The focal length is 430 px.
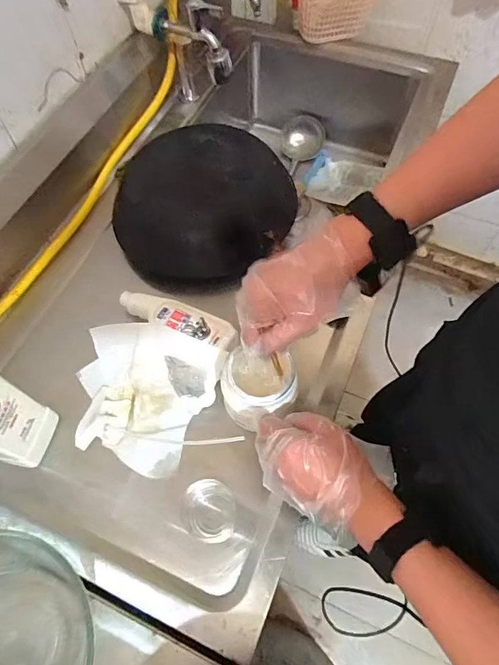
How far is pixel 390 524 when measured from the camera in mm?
361

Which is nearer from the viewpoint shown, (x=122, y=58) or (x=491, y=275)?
(x=122, y=58)

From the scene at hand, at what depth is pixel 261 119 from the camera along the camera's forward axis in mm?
1215

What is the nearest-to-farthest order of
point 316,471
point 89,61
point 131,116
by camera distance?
point 316,471 < point 89,61 < point 131,116

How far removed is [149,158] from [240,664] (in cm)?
69.6

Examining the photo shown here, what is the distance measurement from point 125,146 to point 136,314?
15.82 inches

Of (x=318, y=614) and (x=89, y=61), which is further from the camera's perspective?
(x=318, y=614)

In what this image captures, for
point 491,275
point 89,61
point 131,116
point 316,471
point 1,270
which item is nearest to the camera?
point 316,471

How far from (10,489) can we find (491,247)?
1.47 meters

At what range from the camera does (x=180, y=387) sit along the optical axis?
1.800ft

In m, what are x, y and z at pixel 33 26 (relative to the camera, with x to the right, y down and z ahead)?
(-0.321, -0.455, 0.632)

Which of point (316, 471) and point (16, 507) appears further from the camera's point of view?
point (16, 507)

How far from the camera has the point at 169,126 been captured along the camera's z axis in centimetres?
93.2

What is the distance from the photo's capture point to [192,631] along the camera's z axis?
0.47m

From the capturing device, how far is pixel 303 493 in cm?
41.0

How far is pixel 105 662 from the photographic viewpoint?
456 mm

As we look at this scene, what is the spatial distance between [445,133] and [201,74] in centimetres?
78.4

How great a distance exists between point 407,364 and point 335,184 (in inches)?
37.50

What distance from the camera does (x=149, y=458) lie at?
1.809ft

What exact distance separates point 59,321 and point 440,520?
0.60 metres

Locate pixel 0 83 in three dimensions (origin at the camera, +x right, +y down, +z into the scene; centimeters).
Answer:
(-36.1, -36.1, 61.4)

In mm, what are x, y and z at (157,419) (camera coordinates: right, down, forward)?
(-123, 116, 563)

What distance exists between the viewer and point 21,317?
2.190 feet
